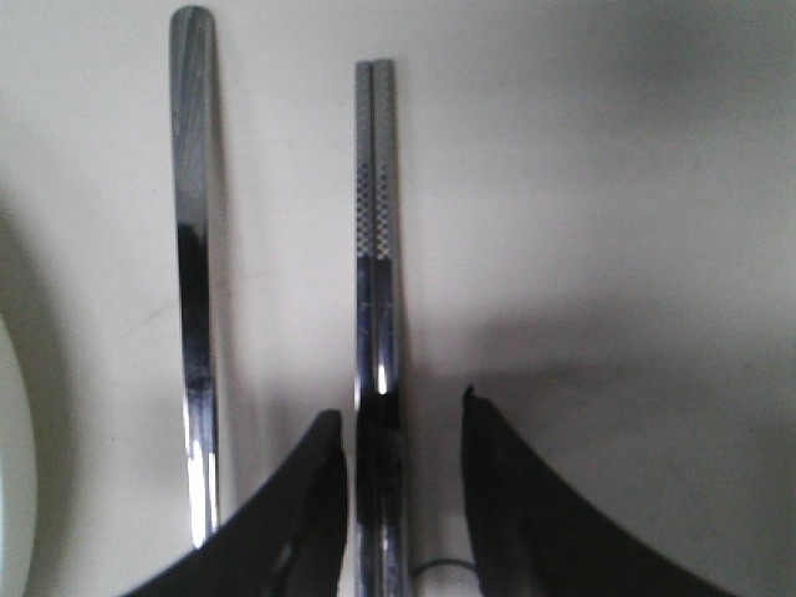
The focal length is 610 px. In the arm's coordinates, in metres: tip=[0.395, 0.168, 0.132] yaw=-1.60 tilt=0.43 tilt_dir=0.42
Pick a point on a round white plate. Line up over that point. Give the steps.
Round white plate: pixel (18, 457)
Spot straight below the gripper: (421, 436)
Error right in the picture ≈ -0.088 m
Error up in the picture ≈ -0.004 m
Picture right, in the arm's axes = (cos(yaw), sin(yaw)) = (cos(-1.60), sin(-1.60)) = (-0.029, -1.000)
Picture up, in the arm's axes = (-sin(yaw), cos(yaw)) = (1.000, -0.029)
Move = error right × picture right + error up × picture up = -0.088 × (-0.029, -1.000) + (-0.004) × (1.000, -0.029) = (-0.001, 0.088) m
Goal = tip + move = (0.395, 0.168) + (-0.001, 0.088) = (0.394, 0.256) m
Length of the move = √((-0.001)² + 0.088²) = 0.088 m
Lined up before the move (within 0.02 m)? 0.088 ≥ 0.02, so no
